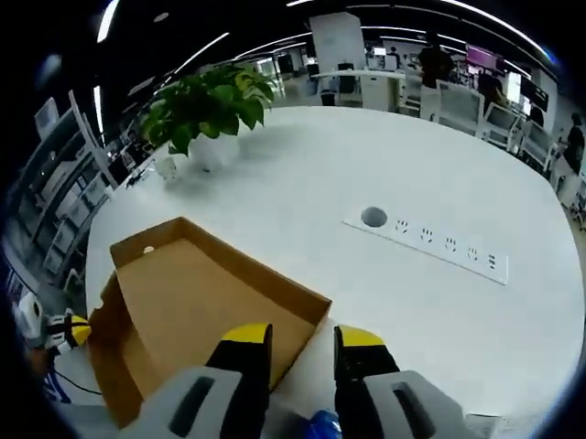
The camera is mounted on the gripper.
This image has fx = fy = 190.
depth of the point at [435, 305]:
0.181 m.
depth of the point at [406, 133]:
0.459 m.
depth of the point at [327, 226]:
0.290 m.
